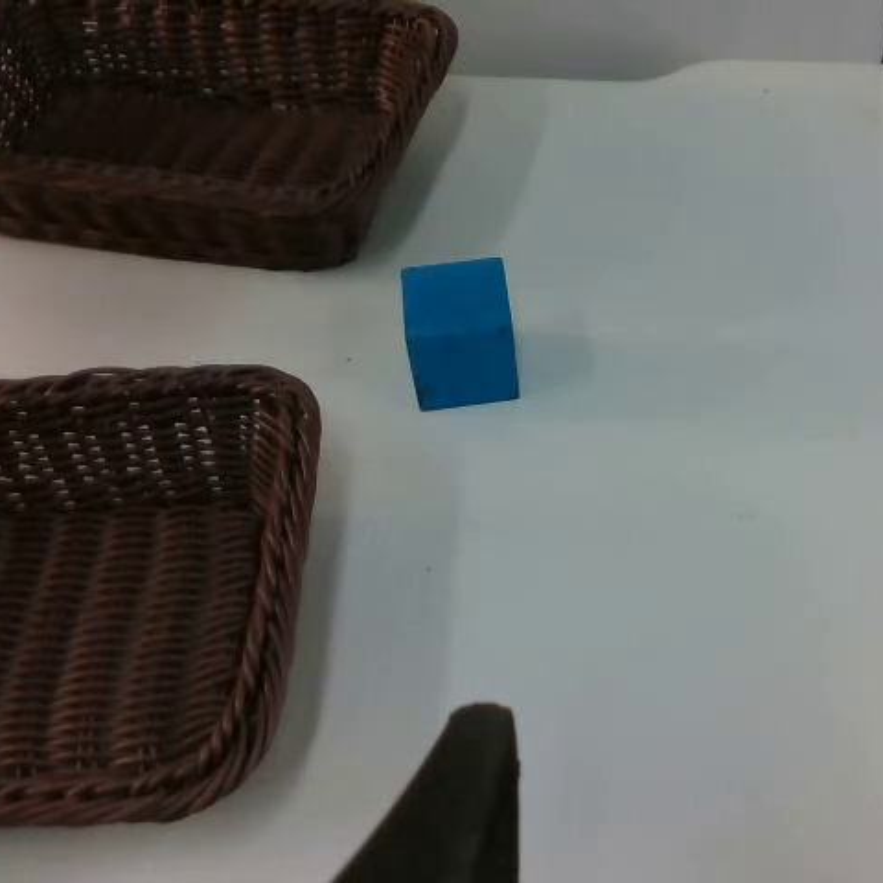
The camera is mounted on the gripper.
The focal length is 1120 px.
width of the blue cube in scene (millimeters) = 47
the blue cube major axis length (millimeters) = 66
